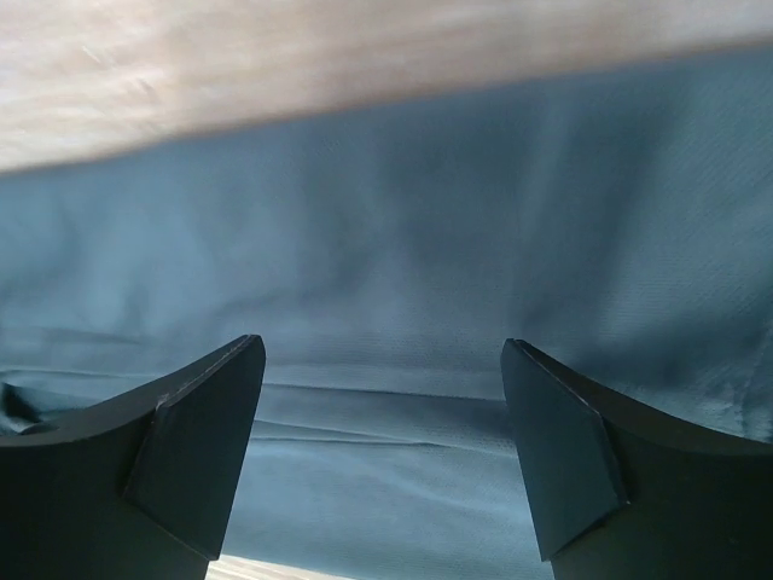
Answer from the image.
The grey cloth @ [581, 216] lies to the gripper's right.
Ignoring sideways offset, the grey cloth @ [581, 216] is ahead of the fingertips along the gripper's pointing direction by 0.021 meters.
